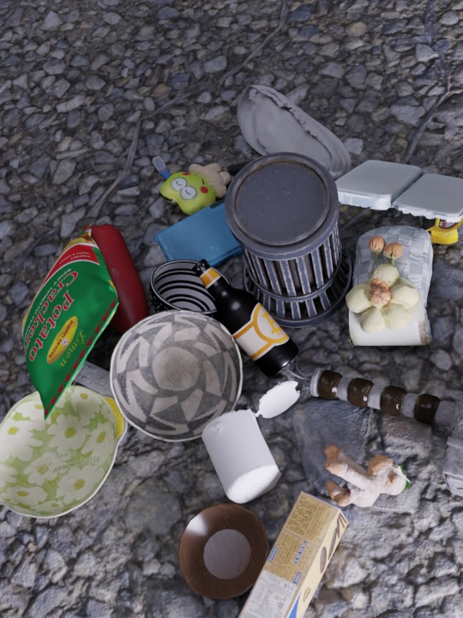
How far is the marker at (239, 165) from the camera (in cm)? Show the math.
Opposite edges: (227, 171), (295, 153)
True size parallel to the image plane ~ 11.0 cm
Size in the image = sqrt((295 - 227)**2 + (171 - 153)**2) = 70 px
Focal length ~ 790 px
Depth = focal length * true size / size in the image = 790 * 11.0 / 70 = 124.1 cm
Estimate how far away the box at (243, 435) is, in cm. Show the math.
Opposite edges: (204, 445), (300, 391)
True size parallel to the image plane ~ 14.2 cm
Size in the image = sqrt((300 - 204)**2 + (445 - 391)**2) = 110 px
Depth = focal length * true size / size in the image = 790 * 14.2 / 110 = 102.0 cm
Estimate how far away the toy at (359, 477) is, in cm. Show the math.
Opposite edges: (326, 482), (408, 482)
True size parallel to the image plane ~ 10.1 cm
Size in the image = 408 - 326 = 82 px
Depth = focal length * true size / size in the image = 790 * 10.1 / 82 = 97.3 cm
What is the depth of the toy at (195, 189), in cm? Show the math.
Opposite edges: (159, 188), (226, 188)
True size parallel to the image plane ~ 10.8 cm
Size in the image = 226 - 159 = 67 px
Depth = focal length * true size / size in the image = 790 * 10.8 / 67 = 127.3 cm
